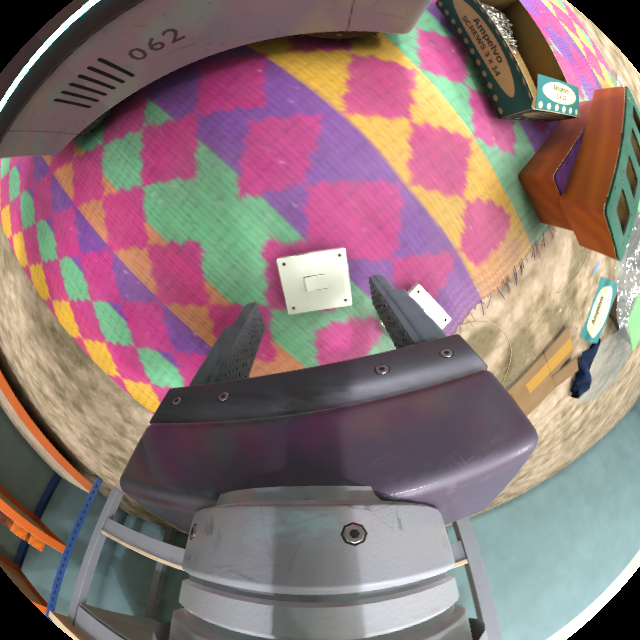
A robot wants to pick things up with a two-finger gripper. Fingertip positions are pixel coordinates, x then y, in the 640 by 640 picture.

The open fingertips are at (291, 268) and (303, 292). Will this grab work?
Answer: No

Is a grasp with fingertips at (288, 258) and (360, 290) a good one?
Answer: No

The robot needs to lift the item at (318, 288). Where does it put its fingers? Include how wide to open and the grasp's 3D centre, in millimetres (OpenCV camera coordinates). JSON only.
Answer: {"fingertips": [[273, 283], [357, 269]], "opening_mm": 85, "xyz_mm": [-4, -43, 237]}

